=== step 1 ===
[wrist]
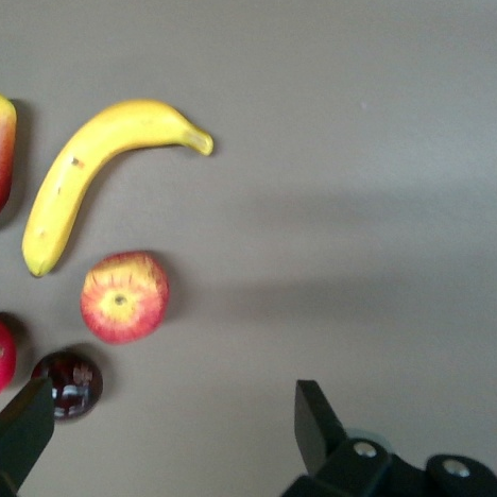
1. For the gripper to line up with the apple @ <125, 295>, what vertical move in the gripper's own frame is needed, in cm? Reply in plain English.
Target offset 1.2 cm up.
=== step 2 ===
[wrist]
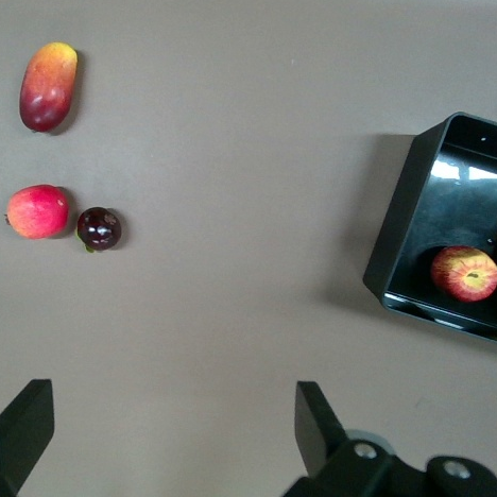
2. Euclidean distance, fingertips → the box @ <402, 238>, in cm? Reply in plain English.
Estimated at 42.0 cm.
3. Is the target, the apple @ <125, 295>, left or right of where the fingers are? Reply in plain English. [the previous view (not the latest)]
Pretty sure it's left.
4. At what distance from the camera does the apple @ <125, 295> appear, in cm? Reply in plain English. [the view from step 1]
Roughly 31.1 cm from the viewpoint.
